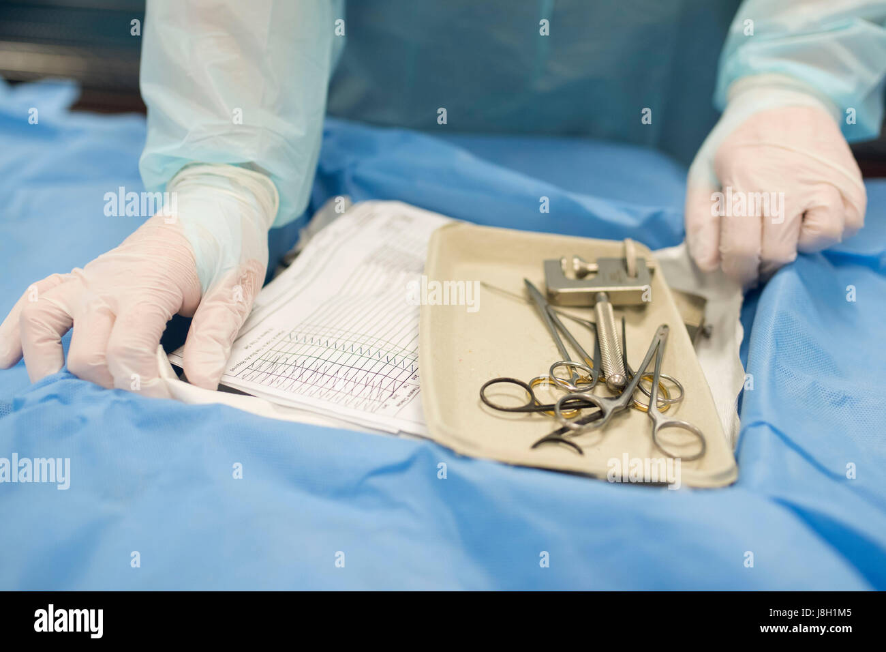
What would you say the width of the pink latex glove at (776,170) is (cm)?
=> My estimate is 11.6 centimeters.
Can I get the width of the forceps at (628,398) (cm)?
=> 7.3 centimeters wide.
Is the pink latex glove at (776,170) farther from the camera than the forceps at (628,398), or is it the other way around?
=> My answer is the pink latex glove.
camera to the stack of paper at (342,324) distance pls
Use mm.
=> The stack of paper at (342,324) sits about 510 millimeters away.
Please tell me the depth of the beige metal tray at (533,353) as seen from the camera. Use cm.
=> That's 49.0 centimeters.
